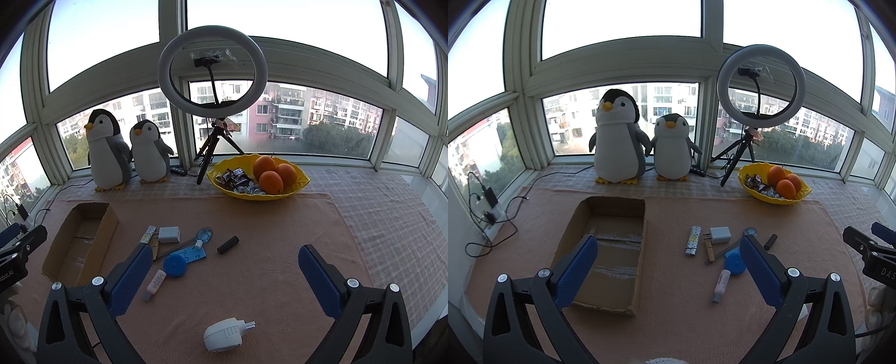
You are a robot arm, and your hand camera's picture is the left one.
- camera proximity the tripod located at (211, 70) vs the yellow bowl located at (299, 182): the tripod
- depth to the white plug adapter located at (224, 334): 0.192 m
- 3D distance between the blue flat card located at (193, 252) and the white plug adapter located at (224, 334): 0.194 m
